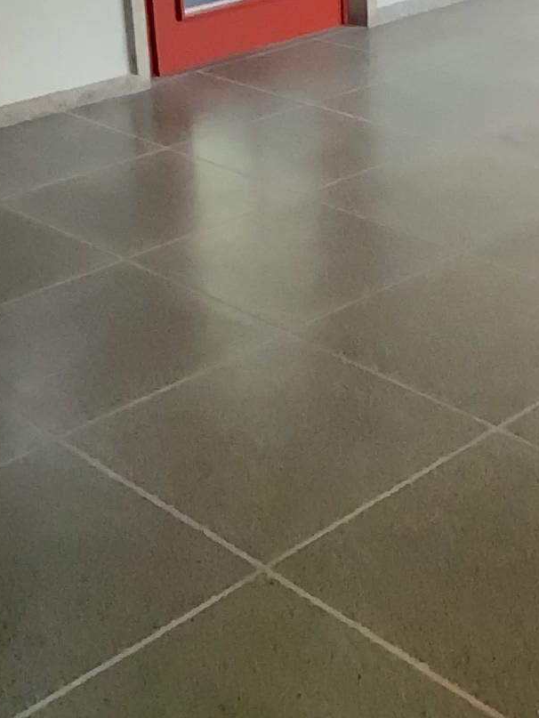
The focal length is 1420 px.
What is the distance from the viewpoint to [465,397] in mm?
3243

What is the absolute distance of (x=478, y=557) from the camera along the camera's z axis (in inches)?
106

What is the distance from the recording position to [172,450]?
3.11 m

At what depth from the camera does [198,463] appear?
3053 mm

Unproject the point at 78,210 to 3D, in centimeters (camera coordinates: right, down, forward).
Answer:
(-58, -45, 437)

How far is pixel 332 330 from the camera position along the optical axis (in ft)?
11.7

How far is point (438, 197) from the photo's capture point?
4.33 meters

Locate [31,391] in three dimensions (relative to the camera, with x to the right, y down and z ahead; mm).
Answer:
(-545, 68, 3376)

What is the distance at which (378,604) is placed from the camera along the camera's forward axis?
2.60m

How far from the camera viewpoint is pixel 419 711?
7.75 ft

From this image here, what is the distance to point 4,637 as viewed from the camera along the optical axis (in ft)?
8.50
